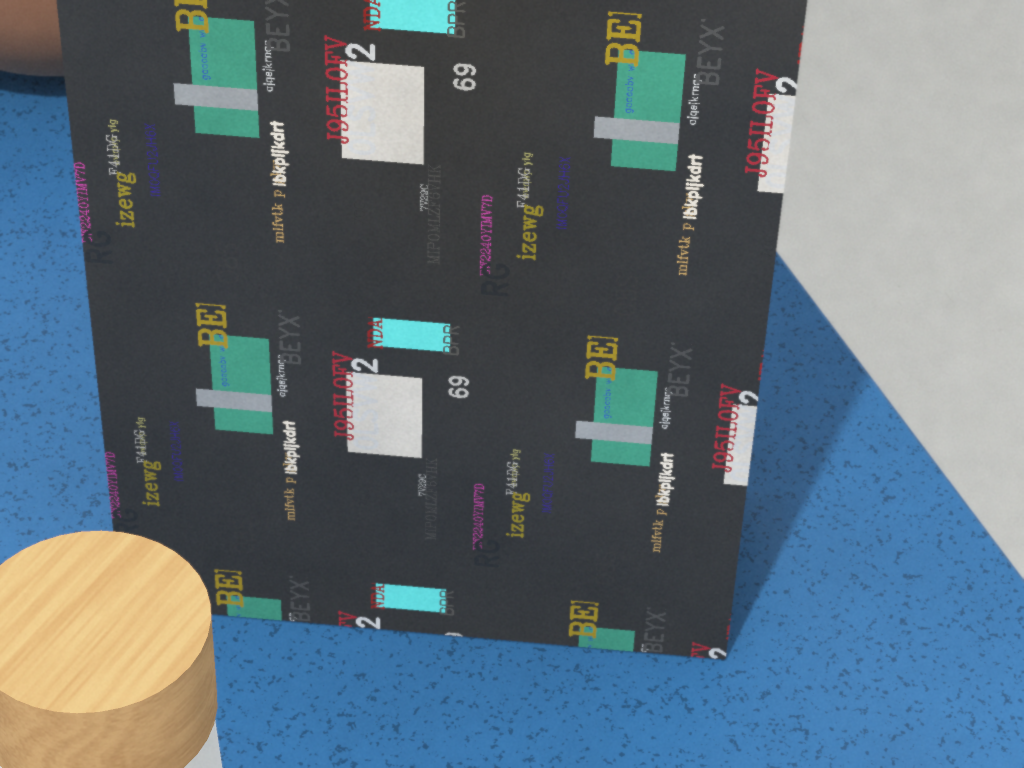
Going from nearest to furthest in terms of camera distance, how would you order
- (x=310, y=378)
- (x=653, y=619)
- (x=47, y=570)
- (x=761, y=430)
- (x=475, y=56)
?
(x=47, y=570), (x=475, y=56), (x=310, y=378), (x=653, y=619), (x=761, y=430)

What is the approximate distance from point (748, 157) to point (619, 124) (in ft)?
0.086

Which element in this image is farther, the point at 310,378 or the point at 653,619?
the point at 653,619

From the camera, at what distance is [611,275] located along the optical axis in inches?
22.04

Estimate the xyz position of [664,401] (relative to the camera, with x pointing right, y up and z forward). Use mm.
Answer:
(33, -4, 583)

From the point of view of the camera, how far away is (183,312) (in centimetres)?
57.8

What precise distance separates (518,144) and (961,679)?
18.4 centimetres

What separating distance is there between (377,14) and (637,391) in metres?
0.108

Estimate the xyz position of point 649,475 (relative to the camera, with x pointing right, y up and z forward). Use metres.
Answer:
(0.030, -0.020, 0.599)

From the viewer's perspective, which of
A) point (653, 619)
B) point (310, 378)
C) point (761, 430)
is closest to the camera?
point (310, 378)

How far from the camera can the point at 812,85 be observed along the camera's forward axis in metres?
2.213

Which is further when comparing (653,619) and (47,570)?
(653,619)

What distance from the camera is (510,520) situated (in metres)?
0.613

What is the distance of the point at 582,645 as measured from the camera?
64.0cm

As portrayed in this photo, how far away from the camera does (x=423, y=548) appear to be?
0.622m

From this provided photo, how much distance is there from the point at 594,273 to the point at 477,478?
0.220 ft

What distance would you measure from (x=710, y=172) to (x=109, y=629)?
233mm

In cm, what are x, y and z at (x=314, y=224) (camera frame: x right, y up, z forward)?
(-4.0, 3.3, 55.8)

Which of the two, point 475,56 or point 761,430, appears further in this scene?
point 761,430

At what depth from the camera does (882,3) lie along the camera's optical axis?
7.538ft

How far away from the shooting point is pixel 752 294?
560mm

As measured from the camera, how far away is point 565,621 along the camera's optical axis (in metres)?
0.634

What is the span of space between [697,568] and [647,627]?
24 millimetres
